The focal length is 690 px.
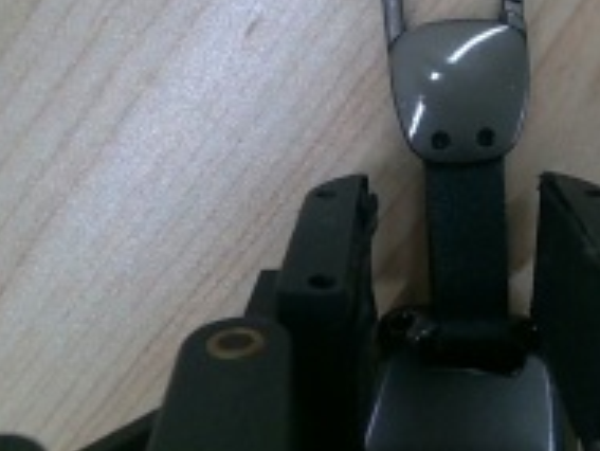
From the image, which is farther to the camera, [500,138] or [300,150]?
[300,150]

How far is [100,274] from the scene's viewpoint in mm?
126

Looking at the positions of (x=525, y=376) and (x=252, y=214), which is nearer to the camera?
(x=525, y=376)

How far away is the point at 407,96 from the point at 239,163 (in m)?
0.031

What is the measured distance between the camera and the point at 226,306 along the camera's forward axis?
0.408 feet

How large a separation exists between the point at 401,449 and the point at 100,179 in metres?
0.067

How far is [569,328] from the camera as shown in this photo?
0.263 feet

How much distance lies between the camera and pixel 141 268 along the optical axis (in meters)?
0.124

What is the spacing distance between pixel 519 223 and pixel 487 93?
2.6 cm

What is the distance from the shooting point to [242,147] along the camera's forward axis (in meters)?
0.116

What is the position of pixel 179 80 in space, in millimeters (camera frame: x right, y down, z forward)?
(-19, -24, 115)

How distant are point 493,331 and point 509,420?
0.012 m

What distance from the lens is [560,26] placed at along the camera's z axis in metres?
0.103

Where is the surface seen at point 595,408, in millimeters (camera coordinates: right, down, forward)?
(33, 20, 74)

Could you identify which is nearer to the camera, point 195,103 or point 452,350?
point 452,350

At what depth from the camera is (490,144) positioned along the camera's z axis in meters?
0.090

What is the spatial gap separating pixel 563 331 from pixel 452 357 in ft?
0.051

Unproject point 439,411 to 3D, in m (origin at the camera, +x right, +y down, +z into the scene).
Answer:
(0.019, 0.025, 0.091)

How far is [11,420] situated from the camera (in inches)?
5.37

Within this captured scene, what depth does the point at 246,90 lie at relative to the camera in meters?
0.113

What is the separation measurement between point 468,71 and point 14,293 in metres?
0.088
